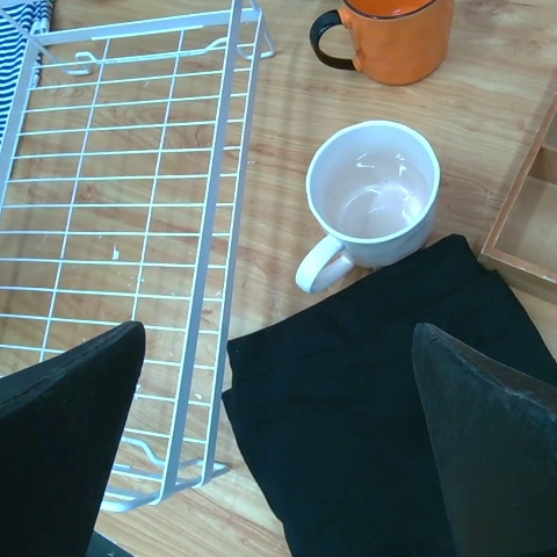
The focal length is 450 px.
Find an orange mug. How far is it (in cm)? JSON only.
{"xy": [398, 35], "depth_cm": 34.2}
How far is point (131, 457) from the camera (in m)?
0.39
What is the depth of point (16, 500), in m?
0.08
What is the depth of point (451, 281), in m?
0.32
